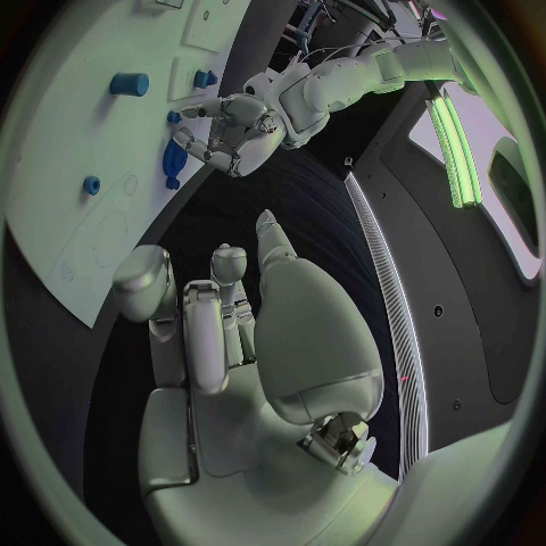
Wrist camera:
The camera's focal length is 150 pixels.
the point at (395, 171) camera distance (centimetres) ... 155
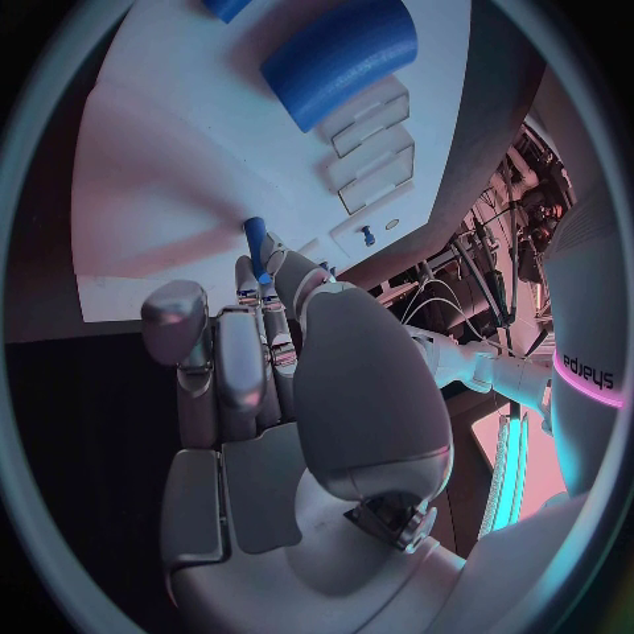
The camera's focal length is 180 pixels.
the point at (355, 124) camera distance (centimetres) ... 9
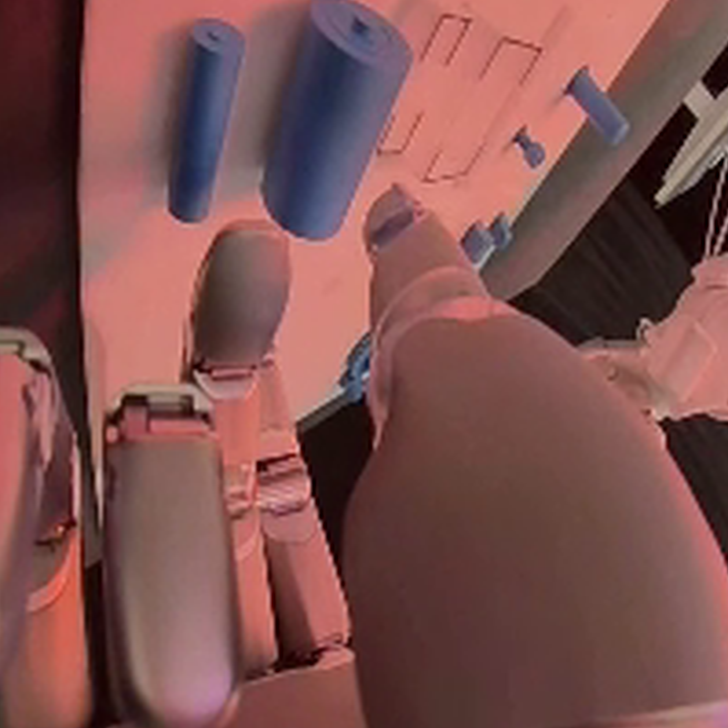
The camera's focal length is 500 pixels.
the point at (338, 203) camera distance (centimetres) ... 16
